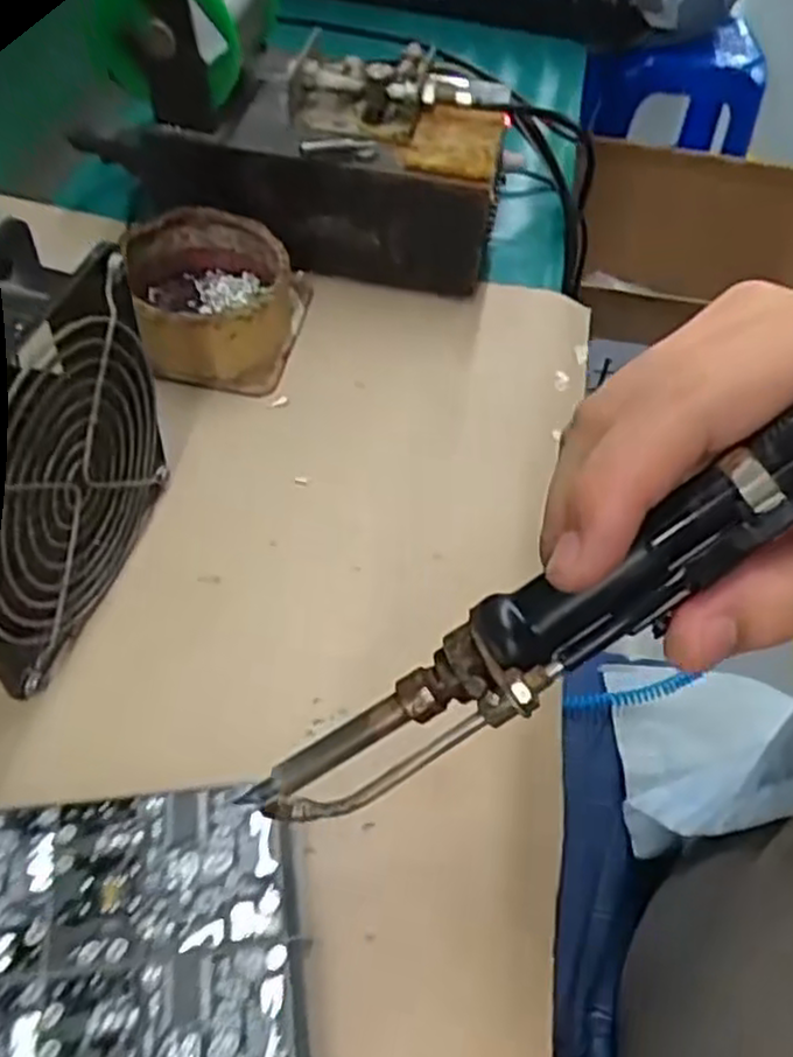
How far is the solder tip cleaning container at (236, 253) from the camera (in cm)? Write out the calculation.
Opposite edges: (128, 287), (311, 287)
True size ≈ 9.2 cm
Apparent size = 311 - 128 = 183 px
Focal length ≈ 840 px
Distance = focal length × true size / apparent size = 840 × 9.2 / 183 = 42.2 cm
